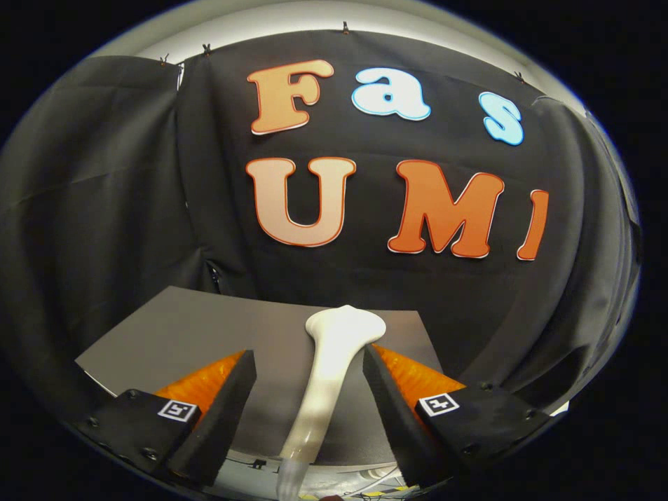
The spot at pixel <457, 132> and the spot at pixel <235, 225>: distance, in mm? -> 886 mm.
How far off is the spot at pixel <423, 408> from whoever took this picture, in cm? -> 6.4 cm.
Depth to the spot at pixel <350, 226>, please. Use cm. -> 70.6 cm.
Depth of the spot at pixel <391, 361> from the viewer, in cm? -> 12.1 cm.
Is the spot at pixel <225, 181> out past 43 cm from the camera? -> Yes.
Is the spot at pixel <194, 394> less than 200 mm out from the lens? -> Yes.
